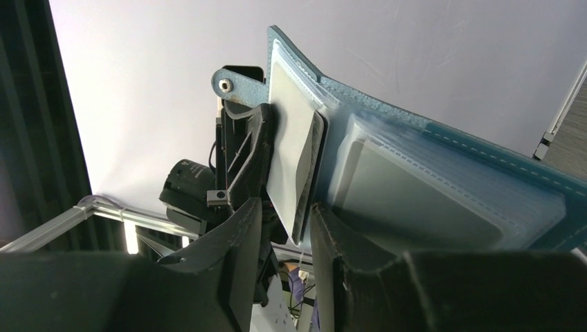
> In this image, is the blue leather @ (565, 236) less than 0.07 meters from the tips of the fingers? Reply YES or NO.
NO.
